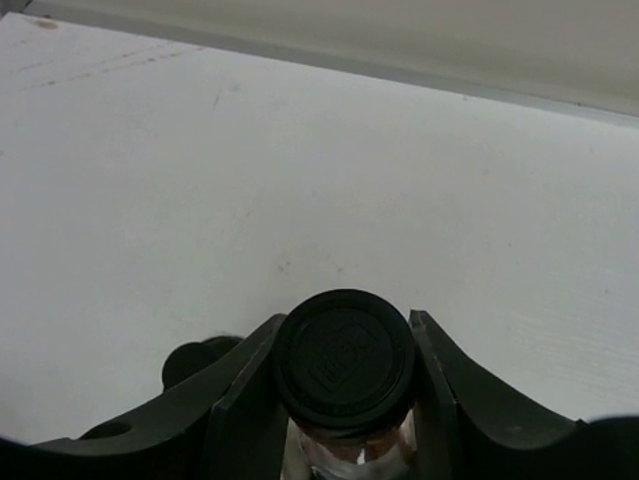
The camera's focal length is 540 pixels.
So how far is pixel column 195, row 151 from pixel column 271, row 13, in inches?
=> My estimate is 6.7 inches.
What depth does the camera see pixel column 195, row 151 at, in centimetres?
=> The camera is 48.7 centimetres from pixel column 195, row 151.
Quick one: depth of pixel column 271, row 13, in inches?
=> 21.4 inches, roughly.
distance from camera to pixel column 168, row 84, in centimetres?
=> About 53.8 centimetres from the camera.
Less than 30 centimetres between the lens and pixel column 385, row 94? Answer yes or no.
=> No
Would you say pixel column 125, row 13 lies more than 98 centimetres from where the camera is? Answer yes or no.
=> No
